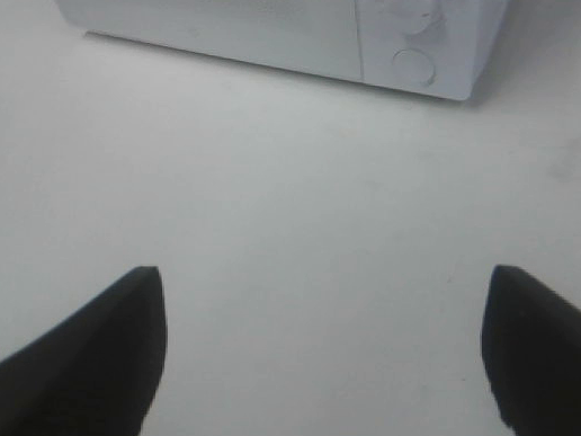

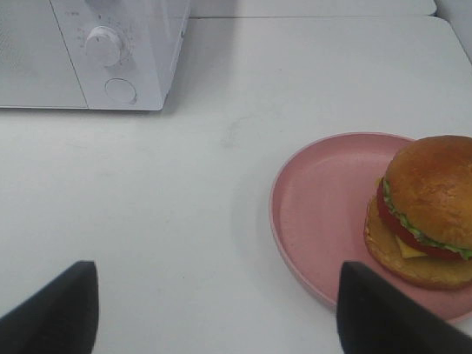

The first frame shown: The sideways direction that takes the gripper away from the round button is left.
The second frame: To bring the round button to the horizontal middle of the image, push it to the right.
